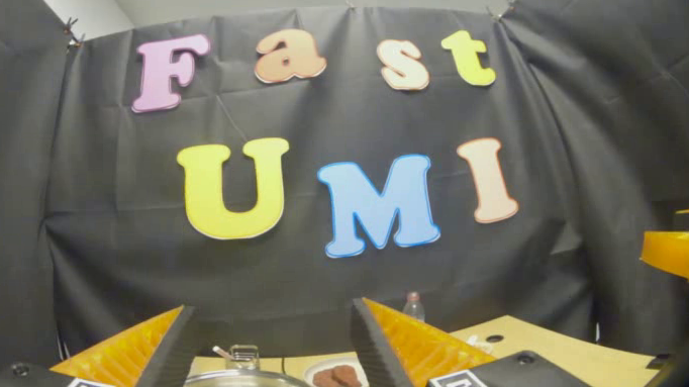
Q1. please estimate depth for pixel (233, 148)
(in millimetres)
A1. Approx. 964 mm

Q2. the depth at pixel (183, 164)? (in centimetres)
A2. Approx. 91.4 cm

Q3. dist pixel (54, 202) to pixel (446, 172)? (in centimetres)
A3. Approx. 136.4 cm

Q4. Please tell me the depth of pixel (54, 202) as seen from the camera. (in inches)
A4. Approx. 30.3 in

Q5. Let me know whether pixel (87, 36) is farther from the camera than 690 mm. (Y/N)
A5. Y

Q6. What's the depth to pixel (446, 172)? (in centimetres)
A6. Approx. 106.8 cm

